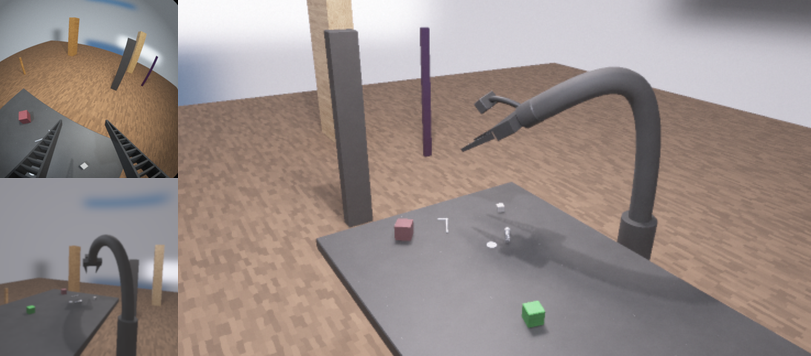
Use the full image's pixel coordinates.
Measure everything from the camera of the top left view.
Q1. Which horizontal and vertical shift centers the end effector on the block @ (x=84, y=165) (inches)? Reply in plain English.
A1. To line the gripper up with the block @ (x=84, y=165), it should move 0.3 inches to the right and 7.0 inches down.

